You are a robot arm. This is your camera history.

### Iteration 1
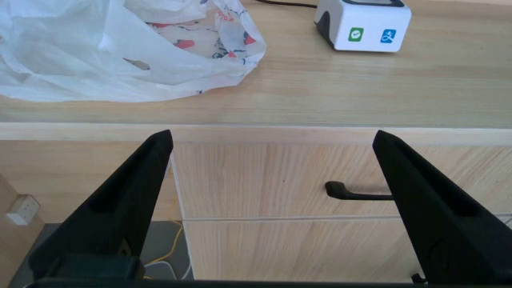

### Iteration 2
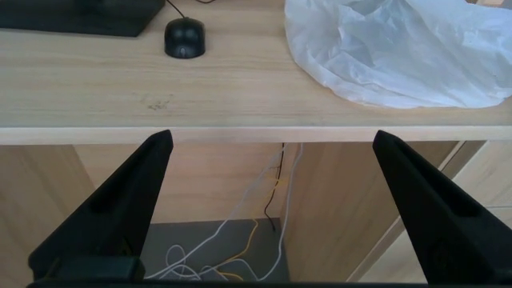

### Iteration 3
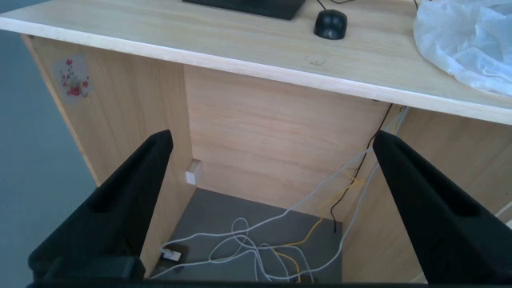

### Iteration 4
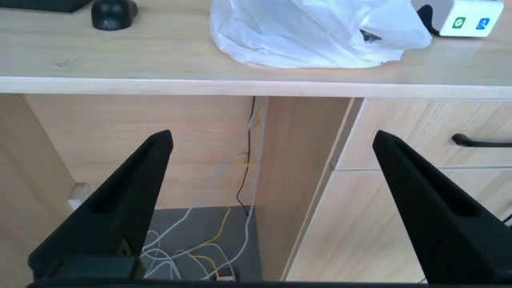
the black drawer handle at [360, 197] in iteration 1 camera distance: 276 mm
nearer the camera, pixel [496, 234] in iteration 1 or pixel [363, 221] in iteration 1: pixel [496, 234] in iteration 1
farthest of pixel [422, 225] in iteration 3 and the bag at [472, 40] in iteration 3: the bag at [472, 40] in iteration 3
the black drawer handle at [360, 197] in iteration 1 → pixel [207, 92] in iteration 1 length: 192 mm
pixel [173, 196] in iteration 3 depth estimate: 1045 mm
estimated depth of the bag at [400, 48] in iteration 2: 244 mm
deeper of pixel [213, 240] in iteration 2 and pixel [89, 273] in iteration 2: pixel [213, 240] in iteration 2
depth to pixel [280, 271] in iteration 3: 1023 mm
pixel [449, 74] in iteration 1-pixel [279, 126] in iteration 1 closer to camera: pixel [279, 126] in iteration 1
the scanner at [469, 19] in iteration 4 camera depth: 422 mm
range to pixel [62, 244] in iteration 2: 67 mm
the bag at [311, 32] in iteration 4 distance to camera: 278 mm
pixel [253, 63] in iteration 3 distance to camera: 314 mm
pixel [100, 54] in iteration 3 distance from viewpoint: 540 mm
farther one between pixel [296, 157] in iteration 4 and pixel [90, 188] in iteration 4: pixel [90, 188] in iteration 4
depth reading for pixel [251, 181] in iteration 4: 1082 mm
